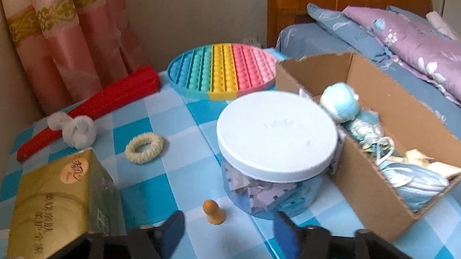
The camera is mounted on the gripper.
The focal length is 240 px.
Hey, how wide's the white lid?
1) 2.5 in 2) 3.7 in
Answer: 2)
